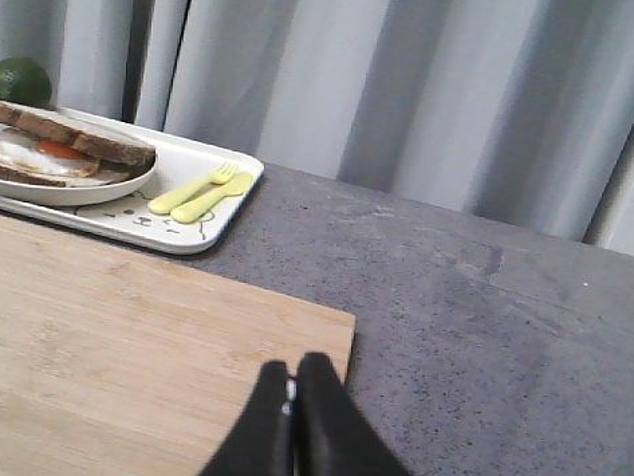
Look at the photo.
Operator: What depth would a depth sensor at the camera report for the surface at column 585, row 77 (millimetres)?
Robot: 772 mm, roughly.
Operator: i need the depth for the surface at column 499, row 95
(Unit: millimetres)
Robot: 763 mm, roughly.
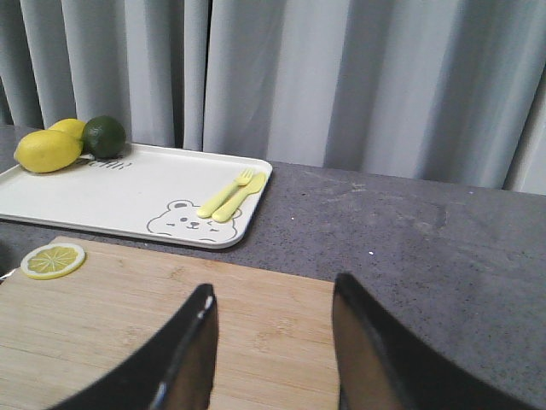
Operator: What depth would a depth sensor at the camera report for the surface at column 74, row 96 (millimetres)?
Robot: 835 mm, roughly.
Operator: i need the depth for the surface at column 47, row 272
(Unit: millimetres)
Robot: 418 mm, roughly.
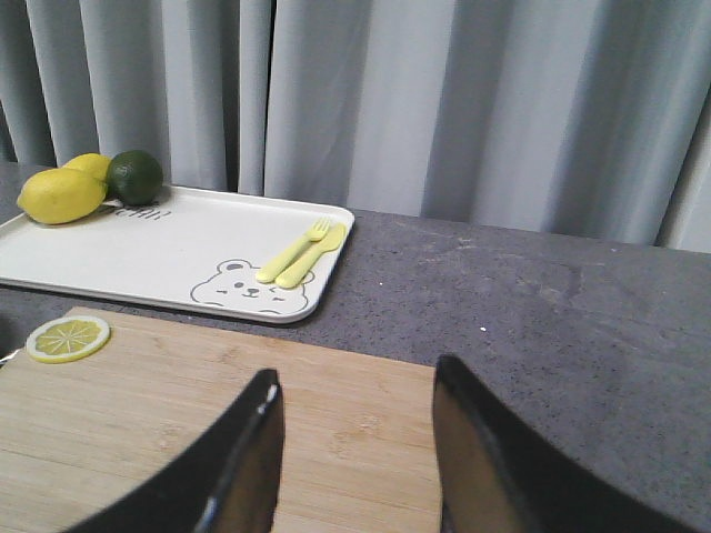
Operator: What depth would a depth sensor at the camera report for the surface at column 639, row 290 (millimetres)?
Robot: 597 mm, roughly.
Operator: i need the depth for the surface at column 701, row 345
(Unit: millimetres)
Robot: 509 mm, roughly.
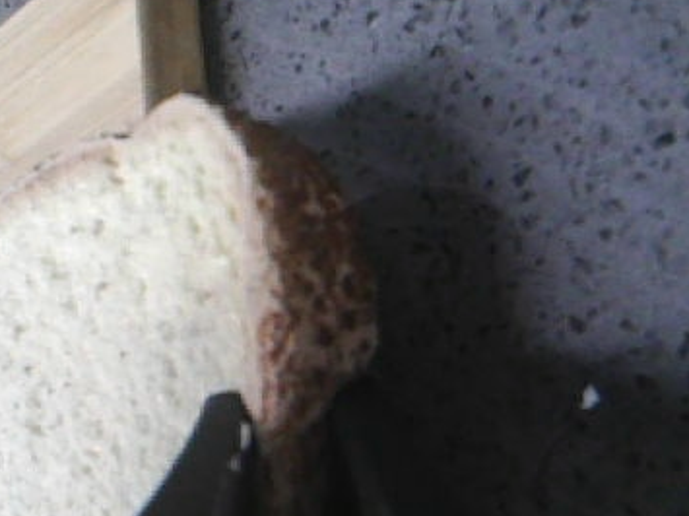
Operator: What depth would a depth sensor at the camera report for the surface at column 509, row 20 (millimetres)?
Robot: 147 mm, roughly.
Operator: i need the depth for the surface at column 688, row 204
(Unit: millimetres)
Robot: 124 mm, roughly.
